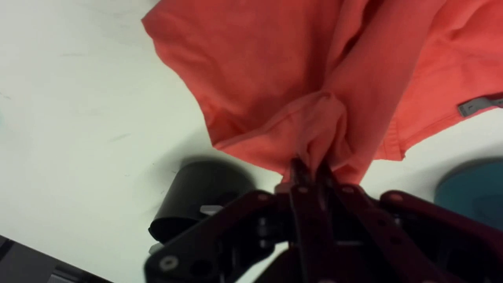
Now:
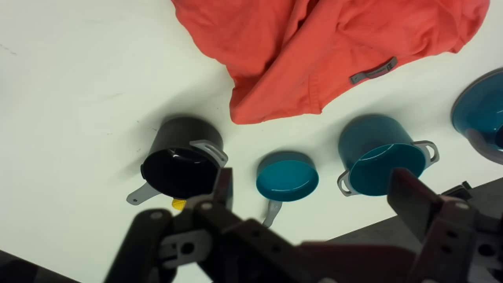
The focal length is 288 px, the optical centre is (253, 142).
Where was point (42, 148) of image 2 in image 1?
[67, 188]
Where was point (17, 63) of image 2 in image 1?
[10, 108]
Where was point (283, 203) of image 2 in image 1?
hidden
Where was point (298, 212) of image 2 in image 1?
hidden
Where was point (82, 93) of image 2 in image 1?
[85, 136]
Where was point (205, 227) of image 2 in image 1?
on the gripper
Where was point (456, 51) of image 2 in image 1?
out of view
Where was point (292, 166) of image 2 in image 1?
hidden
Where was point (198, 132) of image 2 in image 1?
[217, 187]
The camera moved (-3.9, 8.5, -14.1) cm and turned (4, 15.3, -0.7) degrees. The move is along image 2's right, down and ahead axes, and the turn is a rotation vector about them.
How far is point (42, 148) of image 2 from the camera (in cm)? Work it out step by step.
In image 1: (67, 188)
Lens distortion: small
Corrected for the turn = (67, 188) rotated by (-4, -15.3, 0.7) degrees = (-74, 221)
Disparity in x = -74 - 42 = -116 px
Pixels from centre = -74 - 253 = -327 px
Depth = (focal length * move right - pixels from centre * move ahead) / disparity = (288 * (-3.9) - (-327) * (-14.1)) / (-116) = (-1123.2 - 4610.7) / (-116) = -5733.9 / (-116) = 49.4 cm
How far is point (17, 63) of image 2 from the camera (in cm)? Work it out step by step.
In image 1: (10, 108)
Lens distortion: small
Corrected for the turn = (10, 108) rotated by (-4, -15.3, 0.7) degrees = (-162, 116)
Disparity in x = -162 - 17 = -179 px
Pixels from centre = -162 - 253 = -415 px
Depth = (focal length * move right - pixels from centre * move ahead) / disparity = (288 * (-3.9) - (-415) * (-14.1)) / (-179) = (-1123.2 - 5851.5) / (-179) = -6974.7 / (-179) = 39.0 cm
